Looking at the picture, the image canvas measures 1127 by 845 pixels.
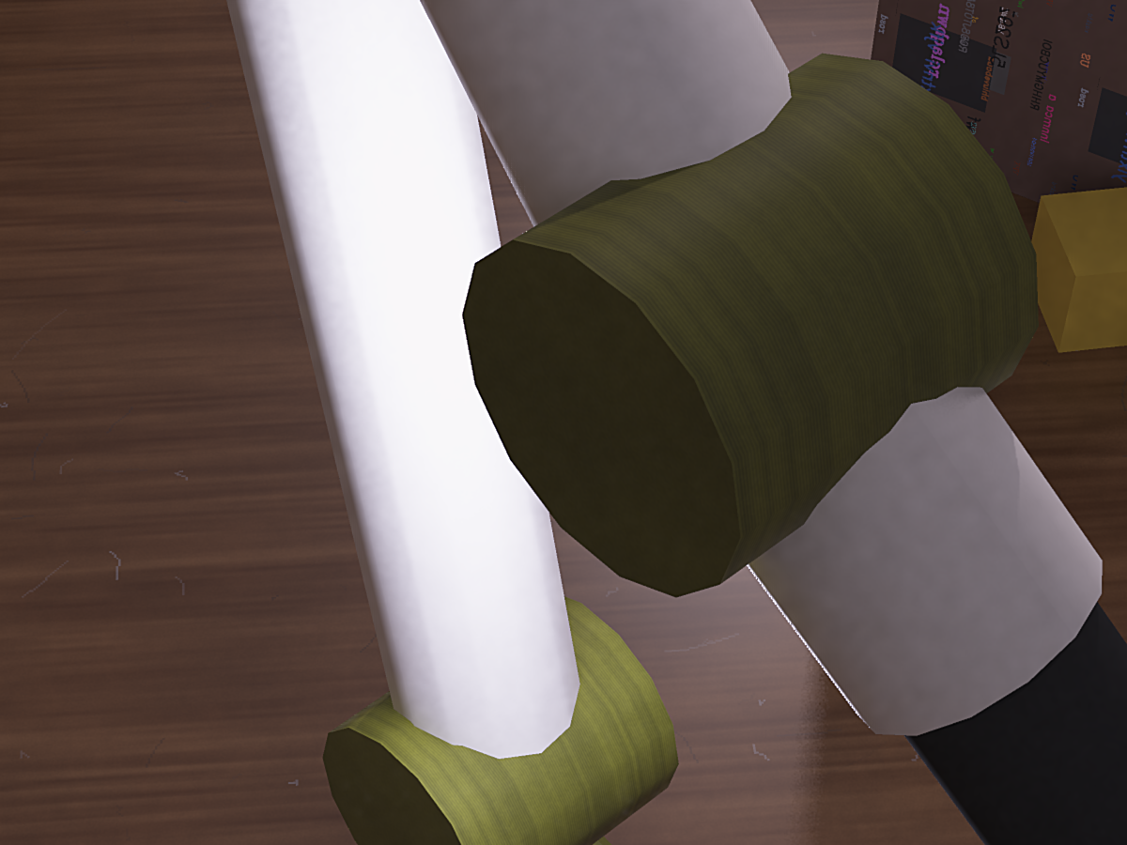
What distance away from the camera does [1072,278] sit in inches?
38.46

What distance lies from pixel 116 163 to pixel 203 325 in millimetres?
95

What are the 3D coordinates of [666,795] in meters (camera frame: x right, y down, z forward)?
(0.032, 0.116, 0.864)

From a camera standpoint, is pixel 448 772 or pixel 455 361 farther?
pixel 448 772

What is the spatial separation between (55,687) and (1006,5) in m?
0.41

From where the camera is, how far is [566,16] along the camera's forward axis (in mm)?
445

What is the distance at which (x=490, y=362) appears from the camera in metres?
0.46

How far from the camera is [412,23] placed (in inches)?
23.16

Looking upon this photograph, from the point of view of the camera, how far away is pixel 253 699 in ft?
2.90

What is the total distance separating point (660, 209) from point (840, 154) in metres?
0.03

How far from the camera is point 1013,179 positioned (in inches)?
41.49

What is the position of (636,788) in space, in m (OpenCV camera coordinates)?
(0.019, 0.096, 0.731)

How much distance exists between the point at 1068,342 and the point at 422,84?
45.6 centimetres

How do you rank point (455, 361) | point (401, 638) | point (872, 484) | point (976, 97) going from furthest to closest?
point (976, 97) > point (401, 638) > point (455, 361) > point (872, 484)

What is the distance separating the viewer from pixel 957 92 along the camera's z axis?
1040mm

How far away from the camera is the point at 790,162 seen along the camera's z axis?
0.44 m

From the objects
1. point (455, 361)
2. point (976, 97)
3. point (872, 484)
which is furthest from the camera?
point (976, 97)

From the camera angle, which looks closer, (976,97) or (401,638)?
(401,638)

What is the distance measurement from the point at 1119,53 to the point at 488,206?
42.7 centimetres

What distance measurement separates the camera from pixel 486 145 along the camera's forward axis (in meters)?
1.07

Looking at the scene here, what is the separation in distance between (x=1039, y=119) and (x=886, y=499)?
614 mm

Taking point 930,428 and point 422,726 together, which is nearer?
point 930,428

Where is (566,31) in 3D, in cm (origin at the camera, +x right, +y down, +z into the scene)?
(0.1, -6.3, 44.5)
